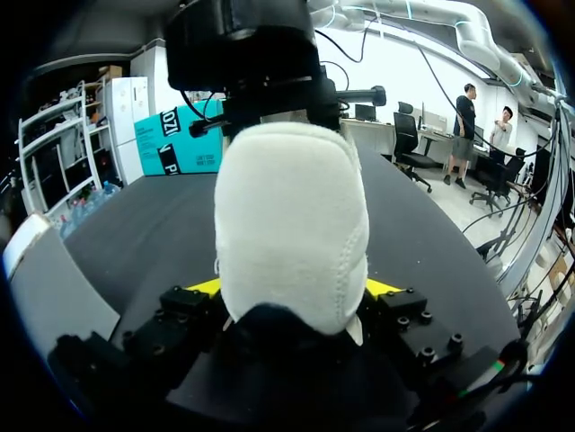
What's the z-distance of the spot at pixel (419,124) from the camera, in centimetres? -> 231.0 centimetres
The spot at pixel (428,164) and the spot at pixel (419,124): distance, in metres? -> 1.085 metres
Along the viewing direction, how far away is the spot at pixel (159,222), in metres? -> 0.221 metres
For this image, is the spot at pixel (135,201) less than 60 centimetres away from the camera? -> Yes
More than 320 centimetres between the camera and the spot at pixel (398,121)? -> No
